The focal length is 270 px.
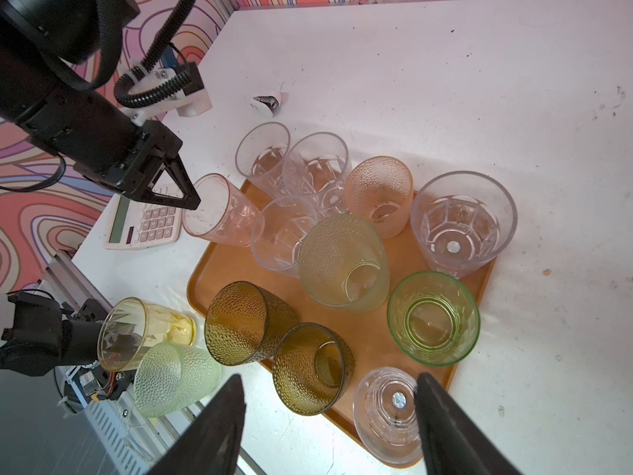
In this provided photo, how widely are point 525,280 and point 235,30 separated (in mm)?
793

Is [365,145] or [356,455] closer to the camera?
[356,455]

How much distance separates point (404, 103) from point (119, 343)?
50.5 centimetres

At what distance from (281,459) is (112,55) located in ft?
1.270

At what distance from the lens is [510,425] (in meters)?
0.239

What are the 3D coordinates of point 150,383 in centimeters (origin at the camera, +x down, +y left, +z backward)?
(15.8, 19.1, -31.4)

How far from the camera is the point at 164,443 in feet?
1.192

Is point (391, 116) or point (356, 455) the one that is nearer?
point (356, 455)

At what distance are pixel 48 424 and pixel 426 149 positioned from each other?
0.729m

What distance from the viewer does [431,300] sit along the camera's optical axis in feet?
0.952

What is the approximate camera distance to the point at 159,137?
243 mm

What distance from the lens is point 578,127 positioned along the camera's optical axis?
0.299m

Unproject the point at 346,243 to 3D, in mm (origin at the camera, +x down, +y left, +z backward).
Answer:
(6, -31, -277)

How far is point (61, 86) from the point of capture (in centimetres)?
20.0

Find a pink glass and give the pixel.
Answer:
(224, 216)

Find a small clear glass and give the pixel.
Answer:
(388, 411)

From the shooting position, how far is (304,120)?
47.3cm

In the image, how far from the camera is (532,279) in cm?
26.9

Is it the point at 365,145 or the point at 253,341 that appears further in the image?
the point at 365,145
